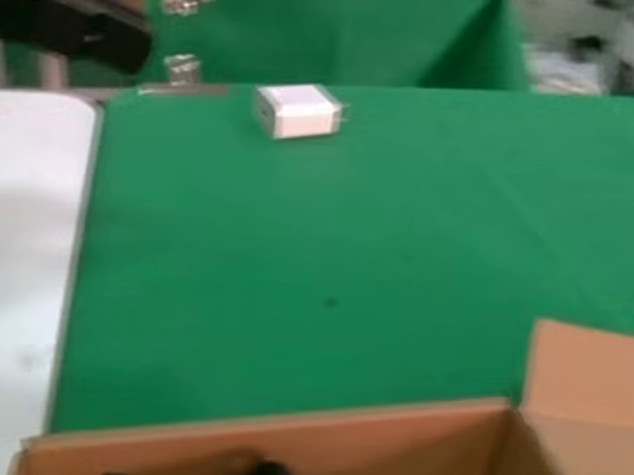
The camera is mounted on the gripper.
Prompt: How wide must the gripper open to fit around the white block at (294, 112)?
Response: Roughly 6.9 cm.

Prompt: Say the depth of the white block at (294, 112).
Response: I'd say 55.1 cm.

